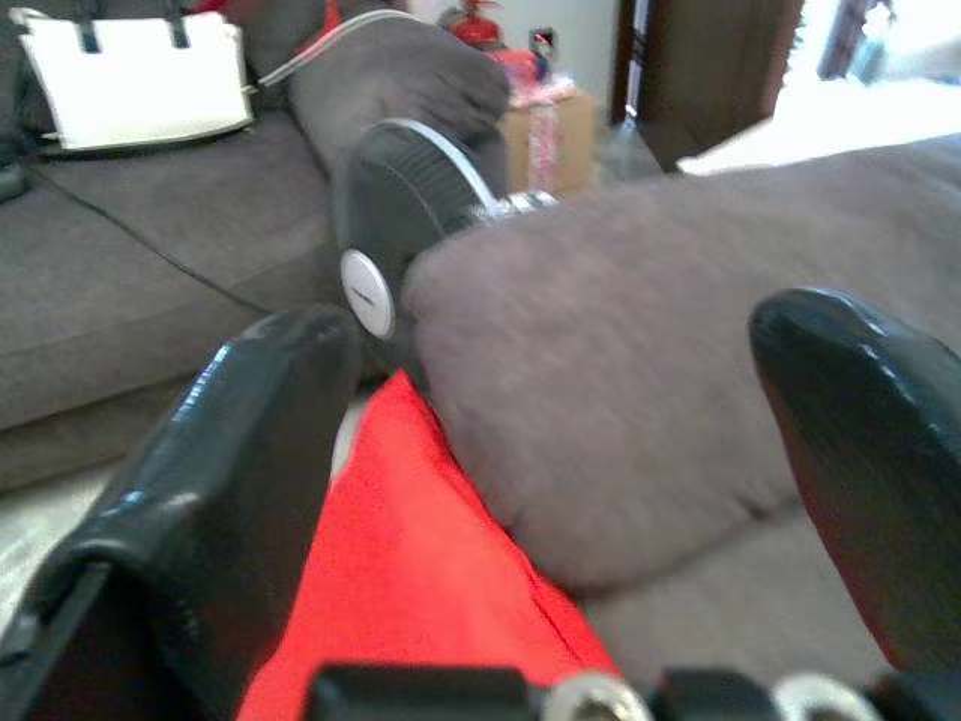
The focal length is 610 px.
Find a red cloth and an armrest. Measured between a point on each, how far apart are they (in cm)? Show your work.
Red cloth: at (415, 579), depth: about 35.1 cm
Armrest: at (862, 389), depth: about 7.4 cm
Offset across the image: about 15.1 cm
Depth offset = 35.1 - 7.4 = 27.7 cm
Total distance = sqrt(offset across the image^2 + depth offset^2) = sqrt(15.1^2 + 27.7^2) = 31.5 cm
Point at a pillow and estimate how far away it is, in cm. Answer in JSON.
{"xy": [398, 66], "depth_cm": 83.6}
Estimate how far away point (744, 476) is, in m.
0.37
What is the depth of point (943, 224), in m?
0.45
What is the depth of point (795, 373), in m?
0.09
